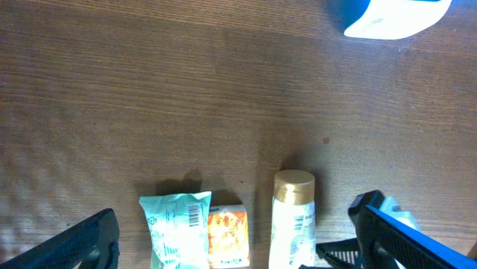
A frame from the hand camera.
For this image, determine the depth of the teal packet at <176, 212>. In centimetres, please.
Estimated at 27.1 cm.

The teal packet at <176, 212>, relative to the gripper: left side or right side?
Left!

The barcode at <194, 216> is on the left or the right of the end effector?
For the barcode at <194, 216>, it's left.

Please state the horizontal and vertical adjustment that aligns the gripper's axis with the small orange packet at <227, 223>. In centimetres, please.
You'd move 1.4 cm left and 14.9 cm down.

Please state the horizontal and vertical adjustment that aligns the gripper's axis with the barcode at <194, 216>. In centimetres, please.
Shift 5.1 cm left and 13.1 cm down.

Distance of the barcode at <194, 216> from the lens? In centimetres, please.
27.3 cm or so.

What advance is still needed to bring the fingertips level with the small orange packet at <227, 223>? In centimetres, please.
That'd be 14.1 cm.

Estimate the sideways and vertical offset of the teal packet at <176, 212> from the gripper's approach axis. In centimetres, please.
Go 7.1 cm left and 12.5 cm down.

